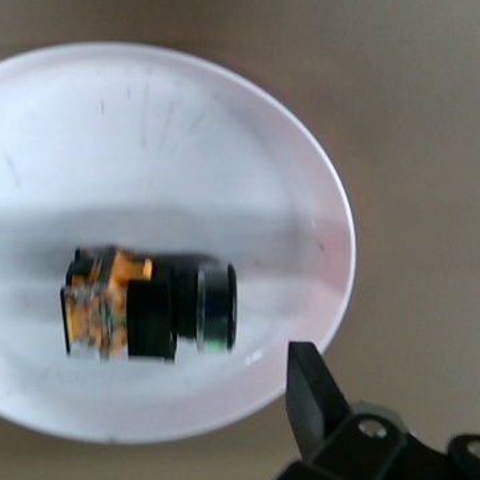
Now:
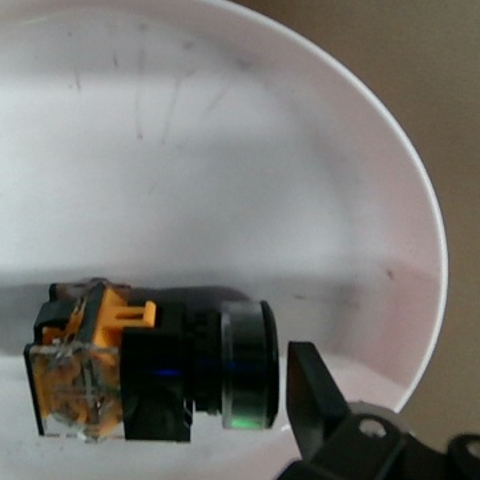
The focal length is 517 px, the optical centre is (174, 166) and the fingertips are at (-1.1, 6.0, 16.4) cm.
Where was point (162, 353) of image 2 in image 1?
[155, 298]
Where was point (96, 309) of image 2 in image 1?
[109, 266]
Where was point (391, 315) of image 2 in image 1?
[318, 270]
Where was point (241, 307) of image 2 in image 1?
[212, 267]
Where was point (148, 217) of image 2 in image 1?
[148, 199]
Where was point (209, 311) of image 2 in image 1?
[189, 270]
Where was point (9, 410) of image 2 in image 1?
[42, 341]
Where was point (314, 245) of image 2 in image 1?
[265, 221]
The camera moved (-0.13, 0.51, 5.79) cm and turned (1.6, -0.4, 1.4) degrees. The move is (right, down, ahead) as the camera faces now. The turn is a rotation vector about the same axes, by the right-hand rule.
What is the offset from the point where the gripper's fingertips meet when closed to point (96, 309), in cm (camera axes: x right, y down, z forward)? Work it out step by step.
Match in image 1: (109, 266)
Lens distortion: small
Corrected for the turn = (109, 266) rotated by (-1.6, 0.4, -1.4) degrees = (115, 282)
Parallax in y = 282 - 309 = -27 px
Pixels from centre = 282 - 166 = 116 px
Depth = (focal length * move down - pixels from centre * move ahead) / parallax = (517 * 0.51 - 116 * 5.79) / (-27) = (263.67 - 671.64) / (-27) = -407.97 / (-27) = 15.1 cm
Right of the camera = (x - centre x) * depth / focal length = (96 - 174) * 15.1 / 517 = -2.3 cm
Down from the camera = (y - centre y) * depth / focal length = (309 - 166) * 15.1 / 517 = 4.2 cm
Offset = (right, down, depth) - fingertips = (-2.3, 4.2, 15.1) - (-1.1, 6.0, 16.4) = (-1.2, -1.8, -1.3) cm
Would the fingertips close on that exact spot? no
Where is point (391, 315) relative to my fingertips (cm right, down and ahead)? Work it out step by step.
Match in image 1: (318, 270)
Lens distortion: small
Corrected for the turn = (318, 270) rotated by (-1.6, 0.4, -1.4) degrees = (325, 282)
Parallax in x = 325 - 391 = -66 px
Pixels from centre = 325 - 174 = 151 px
Depth = (focal length * move right - pixels from centre * move ahead) / parallax = (517 * (-0.13) - 151 * 5.79) / (-66) = (-67.21 - 874.29) / (-66) = -941.5 / (-66) = 14.3 cm
Right of the camera = (x - centre x) * depth / focal length = (391 - 174) * 14.3 / 517 = 6.0 cm
Down from the camera = (y - centre y) * depth / focal length = (315 - 166) * 14.3 / 517 = 4.1 cm
Offset = (right, down, depth) - fingertips = (6.0, 4.1, 14.3) - (-1.1, 6.0, 16.4) = (7.1, -1.9, -2.1) cm
Would the fingertips close on that exact spot? no
